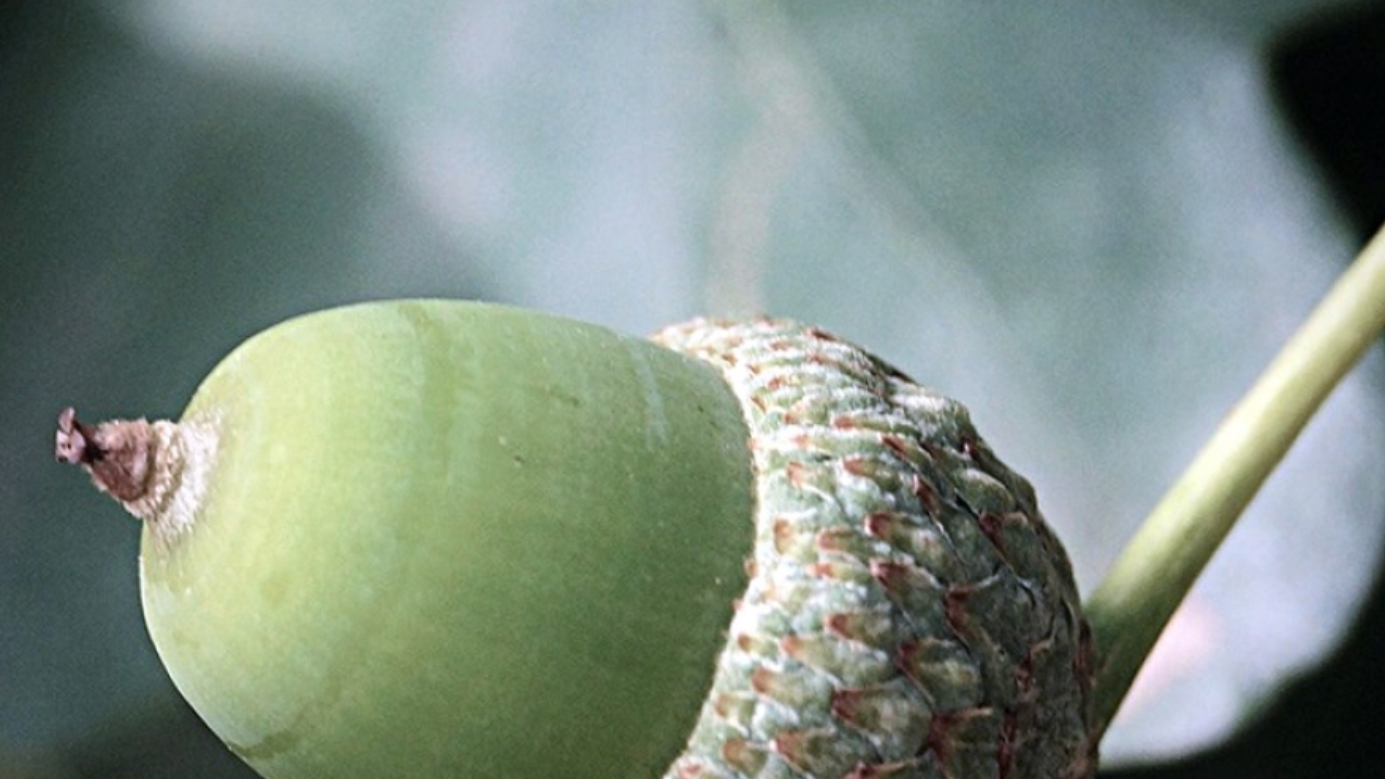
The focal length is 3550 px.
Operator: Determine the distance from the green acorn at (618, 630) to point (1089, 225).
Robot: Around 3.3 centimetres.
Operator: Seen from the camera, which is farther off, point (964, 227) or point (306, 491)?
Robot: Point (964, 227).
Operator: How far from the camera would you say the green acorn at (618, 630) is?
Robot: Around 8.1 centimetres.
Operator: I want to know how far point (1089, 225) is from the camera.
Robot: Around 10.8 centimetres.
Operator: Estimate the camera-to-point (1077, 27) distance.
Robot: Around 11.0 centimetres.
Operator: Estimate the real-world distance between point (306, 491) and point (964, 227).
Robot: Around 3.7 centimetres.
